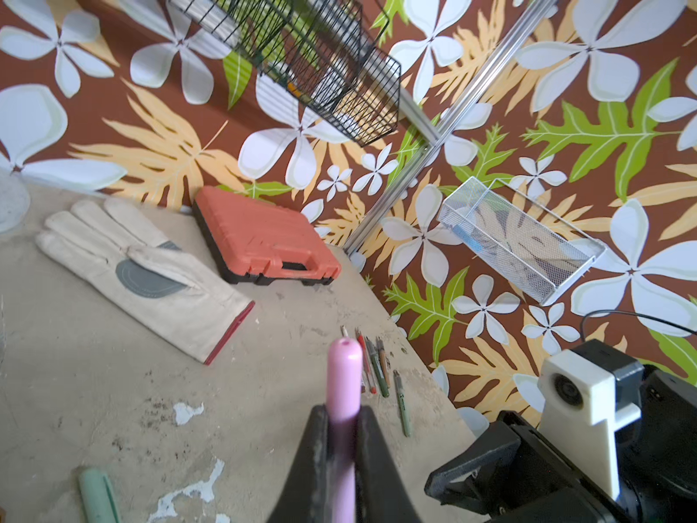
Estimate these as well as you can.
<question>which of the spot at <571, 446> and the spot at <150, 181> does the camera see from farther away</question>
<answer>spot at <150, 181></answer>
<question>Which is at less depth: the spot at <254, 417> or the spot at <353, 406>?</question>
<answer>spot at <353, 406></answer>
<question>Which one's further back, the spot at <553, 109> or the spot at <235, 198>?</question>
<answer>spot at <553, 109></answer>
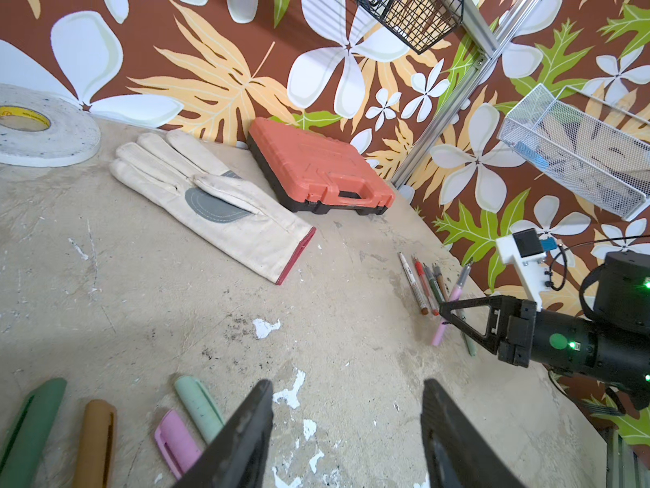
<question>which of the spot at <560, 226> and the spot at <265, 134> does the camera see from farther away</question>
<answer>spot at <560, 226></answer>
<question>Which is at less depth: the spot at <113, 65> or the spot at <265, 276>?</question>
<answer>spot at <265, 276></answer>
<question>Which one's further back, the spot at <374, 307> or the spot at <625, 177>?</question>
<answer>spot at <625, 177></answer>
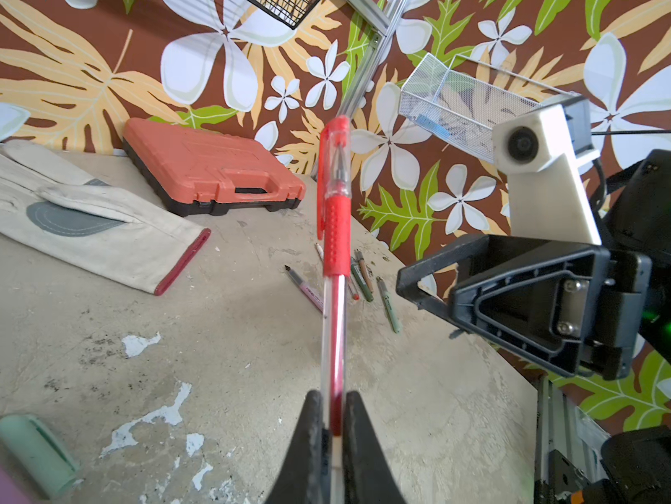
<question>which of the spot at <62, 64> and the spot at <334, 335> does the camera see from farther away</question>
<answer>spot at <62, 64></answer>
<question>Which is at less depth: the spot at <39, 183> or the spot at <576, 440>?</question>
<answer>spot at <39, 183></answer>
<question>Which one's further back, the spot at <460, 48> or the spot at <131, 215>?</question>
<answer>spot at <460, 48></answer>
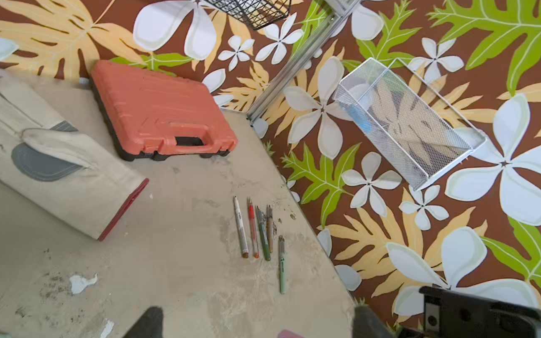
<question>which of the spot at <141, 29> and the spot at <342, 316> does the camera see from farther away</question>
<answer>spot at <342, 316></answer>
<question>Which is at less depth: the spot at <87, 23> or the spot at <291, 57>?</question>
<answer>spot at <87, 23></answer>
<question>Which one's further back, the spot at <207, 311> or the spot at <456, 239>?</question>
<answer>spot at <456, 239></answer>
